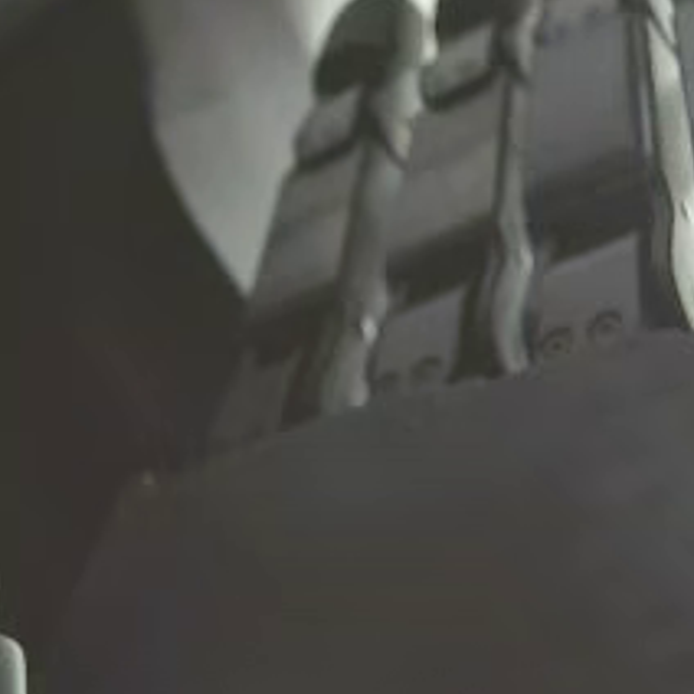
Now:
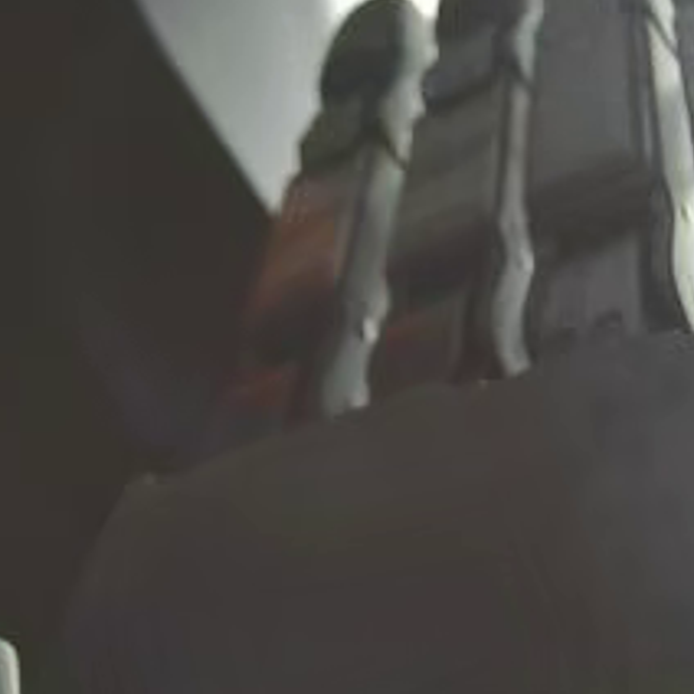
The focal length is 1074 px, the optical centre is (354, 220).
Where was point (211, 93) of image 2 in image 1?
[239, 254]
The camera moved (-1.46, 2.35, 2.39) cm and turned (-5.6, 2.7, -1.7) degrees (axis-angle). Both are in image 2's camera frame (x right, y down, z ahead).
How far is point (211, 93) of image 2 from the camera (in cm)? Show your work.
In image 1: (239, 254)
Lens distortion: small
Without the rotation = (239, 254) rotated by (5.6, -2.7, 1.7) degrees = (188, 145)
Shift in y = 145 - 93 = 52 px
Pixels from centre = 145 - 220 = -75 px
Depth = (focal length * move down - pixels from centre * move ahead) / shift = (1074 * 2.35 - (-75) * 2.39) / 52 = (2523.9 - (-179.25)) / 52 = 2703.15 / 52 = 52.0 cm
